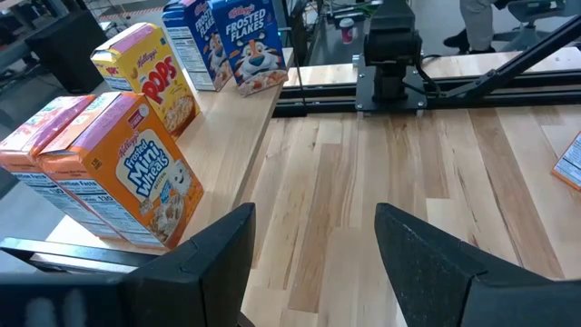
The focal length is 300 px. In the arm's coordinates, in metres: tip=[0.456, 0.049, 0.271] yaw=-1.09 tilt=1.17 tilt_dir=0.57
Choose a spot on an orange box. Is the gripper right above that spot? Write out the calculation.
Orange box: pixel (27, 141)
Where the gripper would land: below the image
Gap right in the image ≈ -0.201 m
Gap up in the image ≈ 0.095 m
Image right, in the arm's axes = (cos(yaw), sin(yaw)) = (cos(-1.09), sin(-1.09)) = (0.462, -0.887)
Image up, in the arm's axes = (-sin(yaw), cos(yaw)) = (0.887, 0.462)
Move = gap right × image right + gap up × image up = -0.201 × (0.462, -0.887) + 0.095 × (0.887, 0.462) = (-0.009, 0.222) m
New position = tip + move = (0.456, 0.049) + (-0.009, 0.222) = (0.447, 0.271) m
Distance to move = √((-0.009)² + 0.222²) = 0.222 m
Lined up (within 0.02 m)? 0.222 ≥ 0.02, so no
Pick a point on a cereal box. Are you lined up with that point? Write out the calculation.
Cereal box: pixel (133, 59)
Where the gripper would land: below the image
Gap right in the image ≈ -0.183 m
Gap up in the image ≈ 0.234 m
Image right, in the arm's axes = (cos(yaw), sin(yaw)) = (cos(-1.09), sin(-1.09)) = (0.462, -0.887)
Image up, in the arm's axes = (-sin(yaw), cos(yaw)) = (0.887, 0.462)
Move = gap right × image right + gap up × image up = -0.183 × (0.462, -0.887) + 0.234 × (0.887, 0.462) = (0.123, 0.270) m
New position = tip + move = (0.456, 0.049) + (0.123, 0.270) = (0.579, 0.319) m
Distance to move = √(0.123² + 0.270²) = 0.297 m
Lined up (within 0.02 m)? 0.297 ≥ 0.02, so no
